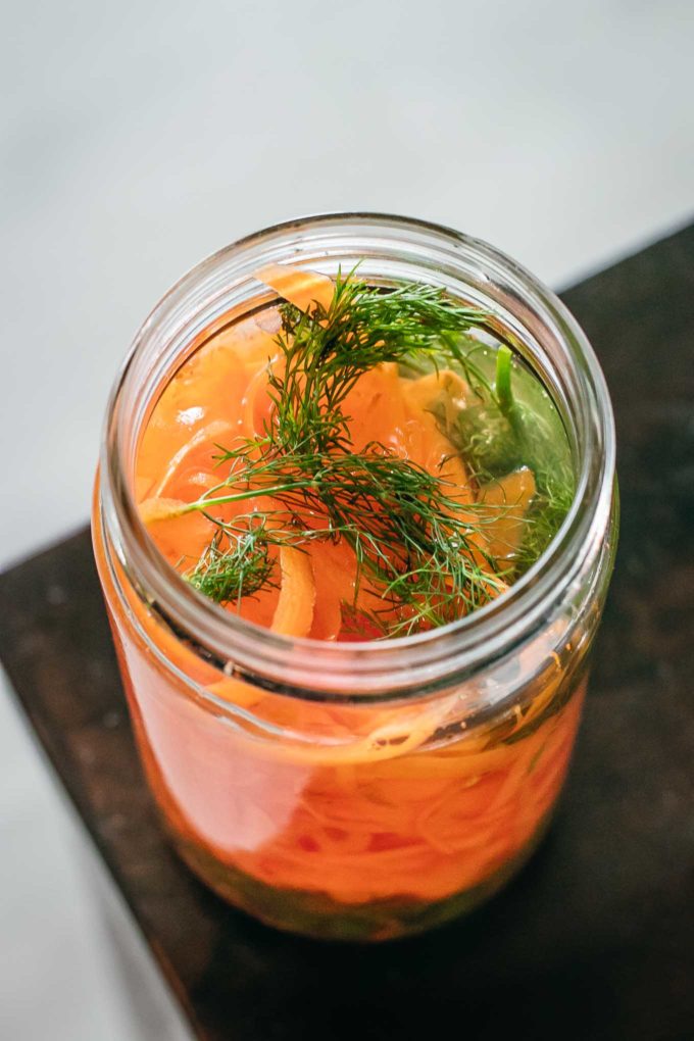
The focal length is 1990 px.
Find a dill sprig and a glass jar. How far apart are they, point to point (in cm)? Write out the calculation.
Dill sprig: pixel (365, 479), depth ≈ 34.7 cm
Glass jar: pixel (358, 719), depth ≈ 32.4 cm
Difference across the image ≈ 4.0 cm
Depth difference = 34.7 − 32.4 = 2.3 cm
Straight-line distance = √(difference across the image² + depth difference²) = √(4.0² + 2.3²) = 4.6 cm
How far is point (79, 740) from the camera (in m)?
0.427
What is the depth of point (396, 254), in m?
0.368
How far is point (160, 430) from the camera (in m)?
0.361
